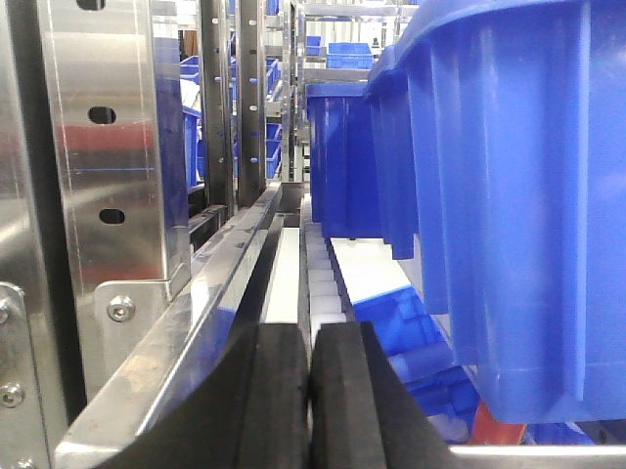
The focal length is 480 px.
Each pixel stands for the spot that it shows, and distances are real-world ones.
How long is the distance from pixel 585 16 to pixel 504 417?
0.16 meters

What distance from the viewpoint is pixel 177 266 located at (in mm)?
279

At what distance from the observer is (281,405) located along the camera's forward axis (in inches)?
3.13

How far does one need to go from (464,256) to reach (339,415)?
0.15m

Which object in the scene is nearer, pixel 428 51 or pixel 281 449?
pixel 281 449

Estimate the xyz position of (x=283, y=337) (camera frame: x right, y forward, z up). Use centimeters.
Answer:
(-0.3, 9.8, -2.5)

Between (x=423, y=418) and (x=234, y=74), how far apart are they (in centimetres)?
84.5

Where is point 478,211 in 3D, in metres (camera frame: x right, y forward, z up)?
(0.071, 0.192, 0.001)

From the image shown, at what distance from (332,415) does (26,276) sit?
213 millimetres

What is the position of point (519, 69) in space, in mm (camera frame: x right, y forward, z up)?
(79, 173, 51)

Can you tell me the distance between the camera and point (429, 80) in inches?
8.87

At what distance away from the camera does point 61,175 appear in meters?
0.23

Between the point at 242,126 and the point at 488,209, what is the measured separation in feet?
2.47

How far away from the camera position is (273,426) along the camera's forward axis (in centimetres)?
7.4

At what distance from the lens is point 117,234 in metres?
0.26

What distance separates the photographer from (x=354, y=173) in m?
0.51

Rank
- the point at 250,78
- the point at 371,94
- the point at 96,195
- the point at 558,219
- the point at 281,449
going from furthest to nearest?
1. the point at 250,78
2. the point at 371,94
3. the point at 96,195
4. the point at 558,219
5. the point at 281,449

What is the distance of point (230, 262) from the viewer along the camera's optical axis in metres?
0.38

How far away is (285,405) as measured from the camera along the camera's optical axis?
3.13 inches

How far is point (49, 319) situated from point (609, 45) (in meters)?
0.28

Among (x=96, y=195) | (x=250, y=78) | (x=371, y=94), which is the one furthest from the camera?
(x=250, y=78)

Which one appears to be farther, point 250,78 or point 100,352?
point 250,78

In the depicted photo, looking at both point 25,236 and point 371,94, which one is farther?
point 371,94
